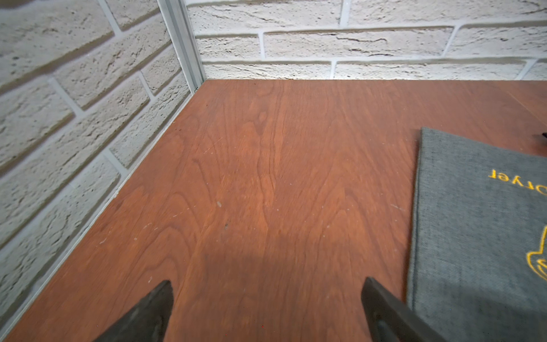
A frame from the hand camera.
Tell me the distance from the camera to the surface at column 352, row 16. approx. 12.9 inches
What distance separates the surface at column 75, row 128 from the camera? approx. 8.3 inches
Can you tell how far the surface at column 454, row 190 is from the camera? approx. 7.6 inches
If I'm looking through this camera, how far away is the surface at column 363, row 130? approx. 10.5 inches
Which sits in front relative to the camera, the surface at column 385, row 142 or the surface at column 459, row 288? the surface at column 459, row 288
